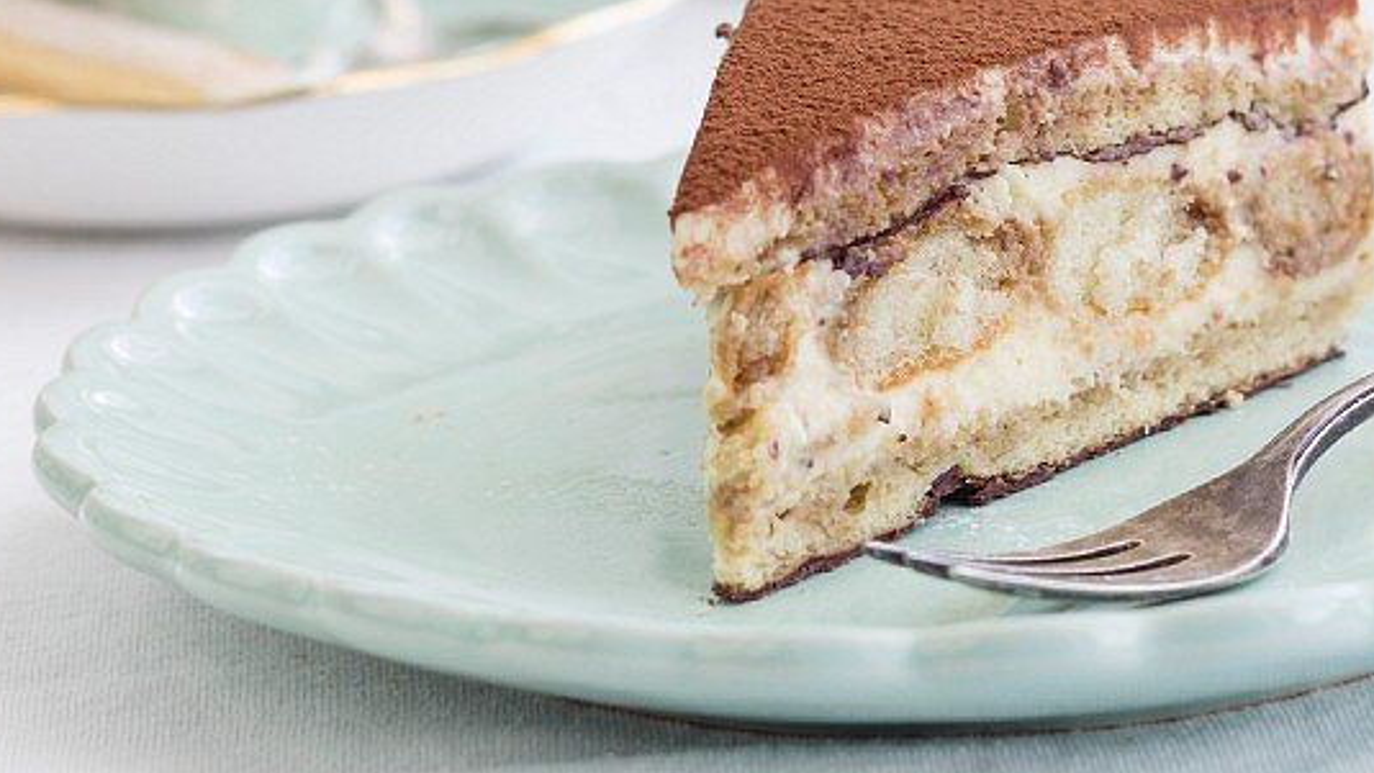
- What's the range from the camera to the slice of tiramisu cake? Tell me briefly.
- 0.706 m from the camera.
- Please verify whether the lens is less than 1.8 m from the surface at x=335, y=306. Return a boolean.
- true
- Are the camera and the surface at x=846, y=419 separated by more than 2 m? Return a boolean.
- false
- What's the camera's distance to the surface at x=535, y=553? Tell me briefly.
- Its depth is about 0.660 m.
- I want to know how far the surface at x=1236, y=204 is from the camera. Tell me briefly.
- It's 0.726 m away.
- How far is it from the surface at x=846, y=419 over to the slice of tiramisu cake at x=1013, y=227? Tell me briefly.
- Roughly 0.038 m in a straight line.
